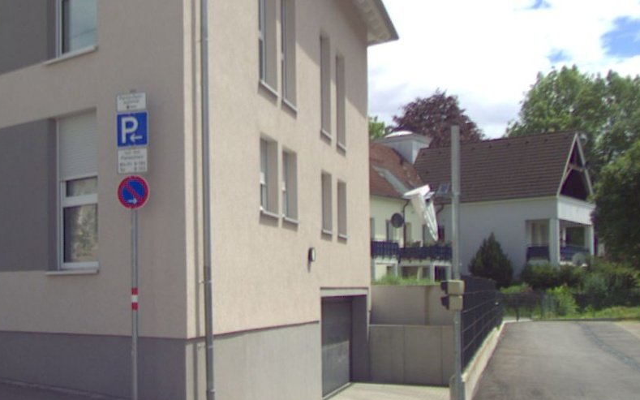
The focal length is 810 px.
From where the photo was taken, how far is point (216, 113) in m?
10.8

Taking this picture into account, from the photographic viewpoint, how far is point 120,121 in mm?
9706

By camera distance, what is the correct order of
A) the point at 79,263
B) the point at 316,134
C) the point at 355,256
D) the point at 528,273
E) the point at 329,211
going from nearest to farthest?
the point at 79,263, the point at 316,134, the point at 329,211, the point at 355,256, the point at 528,273

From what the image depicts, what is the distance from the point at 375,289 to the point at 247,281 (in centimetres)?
1103

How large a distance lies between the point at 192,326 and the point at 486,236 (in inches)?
1856

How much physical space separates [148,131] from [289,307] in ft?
17.5

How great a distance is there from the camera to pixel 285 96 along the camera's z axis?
15062mm

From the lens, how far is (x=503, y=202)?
54.6 meters

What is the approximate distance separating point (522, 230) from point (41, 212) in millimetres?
46094

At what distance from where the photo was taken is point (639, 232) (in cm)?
4589

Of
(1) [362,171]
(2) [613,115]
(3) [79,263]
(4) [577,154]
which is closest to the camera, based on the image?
(3) [79,263]

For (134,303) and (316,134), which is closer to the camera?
(134,303)

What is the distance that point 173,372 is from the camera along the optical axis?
9.51 m

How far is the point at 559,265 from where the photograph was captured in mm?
52895

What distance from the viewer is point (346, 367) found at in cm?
2074

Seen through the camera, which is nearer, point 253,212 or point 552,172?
point 253,212

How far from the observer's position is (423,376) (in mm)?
21046

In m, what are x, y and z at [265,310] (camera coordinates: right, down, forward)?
(-0.84, 1.67, 12.58)

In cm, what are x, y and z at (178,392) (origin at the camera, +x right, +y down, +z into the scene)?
(-168, 224, 946)

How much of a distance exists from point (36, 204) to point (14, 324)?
5.73 ft

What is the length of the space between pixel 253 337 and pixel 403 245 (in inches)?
1620

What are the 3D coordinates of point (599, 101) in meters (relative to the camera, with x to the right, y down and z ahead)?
(21.72, -7.40, 71.28)

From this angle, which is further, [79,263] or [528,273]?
[528,273]
